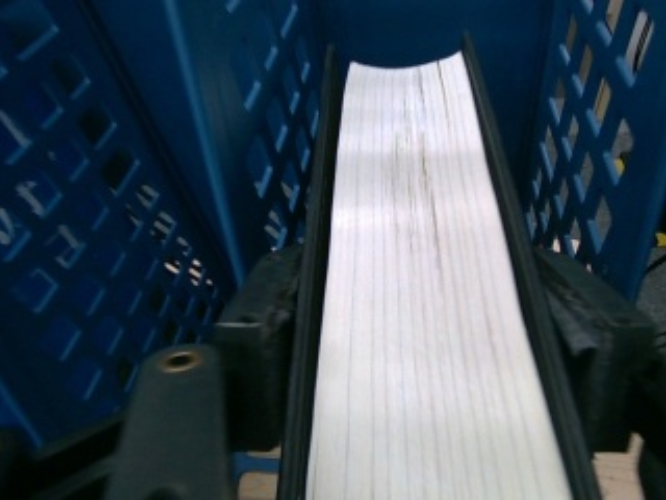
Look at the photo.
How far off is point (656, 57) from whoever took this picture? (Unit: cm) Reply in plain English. In camera coordinates, point (656, 57) has a depth of 7.6 centimeters.
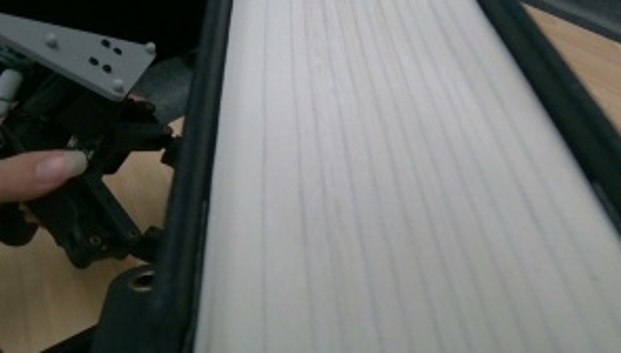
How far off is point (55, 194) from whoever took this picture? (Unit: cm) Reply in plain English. In camera coordinates, point (55, 194) has a depth of 24.4 centimeters.
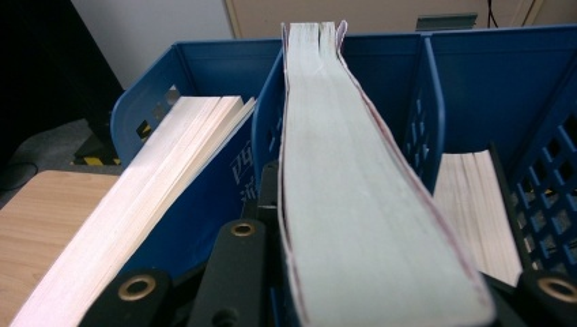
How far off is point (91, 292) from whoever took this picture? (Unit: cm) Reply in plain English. In camera coordinates, point (91, 292) has a depth of 12.1 centimeters.
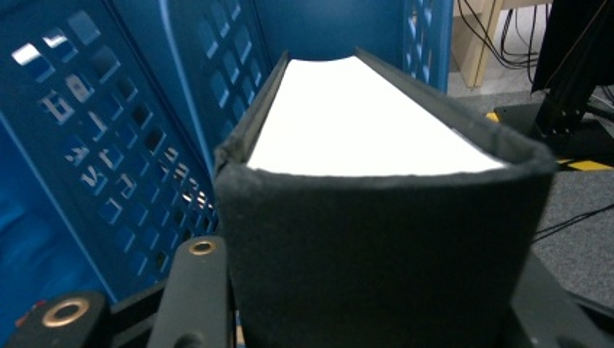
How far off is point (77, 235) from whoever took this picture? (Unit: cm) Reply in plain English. In camera coordinates, point (77, 235) has a depth of 15.1 centimeters.
